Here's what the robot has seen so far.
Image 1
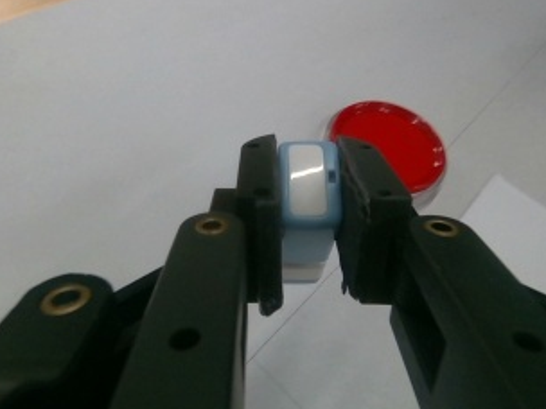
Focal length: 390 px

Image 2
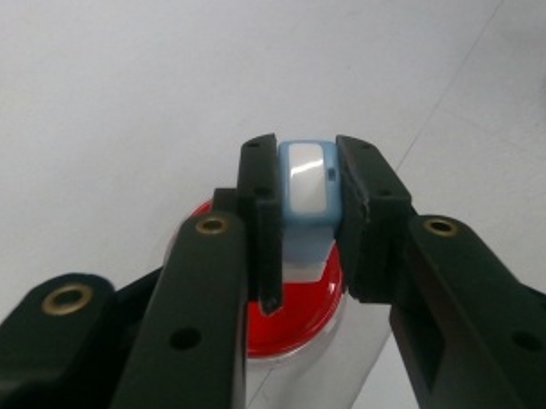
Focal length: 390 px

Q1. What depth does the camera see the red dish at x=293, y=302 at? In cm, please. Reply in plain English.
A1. That's 16.2 cm.

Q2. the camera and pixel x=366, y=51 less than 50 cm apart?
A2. Yes.

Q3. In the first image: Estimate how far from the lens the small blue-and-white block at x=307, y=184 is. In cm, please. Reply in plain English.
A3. I'd estimate 10.4 cm.

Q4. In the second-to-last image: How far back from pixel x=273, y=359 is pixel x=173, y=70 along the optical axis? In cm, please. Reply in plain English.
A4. Roughly 9.7 cm farther from the camera.

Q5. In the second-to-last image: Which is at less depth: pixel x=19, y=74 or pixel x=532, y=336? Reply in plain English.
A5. I'd say pixel x=532, y=336.

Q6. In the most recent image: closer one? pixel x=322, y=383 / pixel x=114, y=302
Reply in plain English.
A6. Pixel x=114, y=302, it seems.

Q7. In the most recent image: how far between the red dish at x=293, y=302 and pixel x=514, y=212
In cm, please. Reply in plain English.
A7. Around 13.3 cm.

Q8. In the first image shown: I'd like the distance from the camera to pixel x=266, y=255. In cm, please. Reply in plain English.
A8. The camera is 8.9 cm from pixel x=266, y=255.

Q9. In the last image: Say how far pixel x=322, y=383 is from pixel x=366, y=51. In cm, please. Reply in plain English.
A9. Somewhere around 20.7 cm.

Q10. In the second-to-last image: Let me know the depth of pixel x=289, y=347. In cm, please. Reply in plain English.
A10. Roughly 18.5 cm.

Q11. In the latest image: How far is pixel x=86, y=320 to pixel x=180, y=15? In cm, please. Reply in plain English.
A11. Roughly 25.4 cm.

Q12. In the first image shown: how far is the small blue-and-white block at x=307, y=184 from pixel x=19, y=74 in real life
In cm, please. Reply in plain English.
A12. Roughly 24.8 cm in a straight line.

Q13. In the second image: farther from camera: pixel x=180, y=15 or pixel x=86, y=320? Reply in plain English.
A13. Pixel x=180, y=15 is further.

